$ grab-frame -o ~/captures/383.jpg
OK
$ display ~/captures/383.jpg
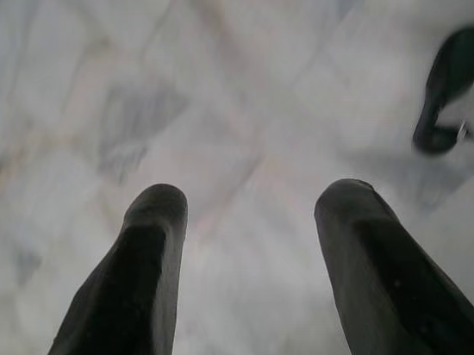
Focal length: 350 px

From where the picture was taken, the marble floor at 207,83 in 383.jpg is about 64 centimetres away.
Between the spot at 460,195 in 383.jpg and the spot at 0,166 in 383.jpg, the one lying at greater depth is the spot at 0,166 in 383.jpg.
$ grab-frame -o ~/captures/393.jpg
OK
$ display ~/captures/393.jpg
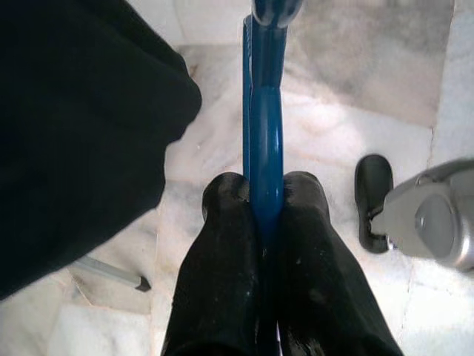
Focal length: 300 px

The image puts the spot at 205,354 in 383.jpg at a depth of 73 centimetres.
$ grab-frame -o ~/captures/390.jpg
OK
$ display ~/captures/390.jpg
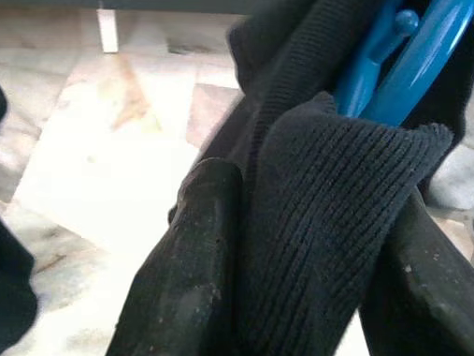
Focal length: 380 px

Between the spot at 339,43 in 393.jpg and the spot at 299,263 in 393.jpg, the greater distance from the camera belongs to the spot at 339,43 in 393.jpg.
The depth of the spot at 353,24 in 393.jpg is 58 centimetres.
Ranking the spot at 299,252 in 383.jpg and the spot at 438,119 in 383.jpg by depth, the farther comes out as the spot at 299,252 in 383.jpg.
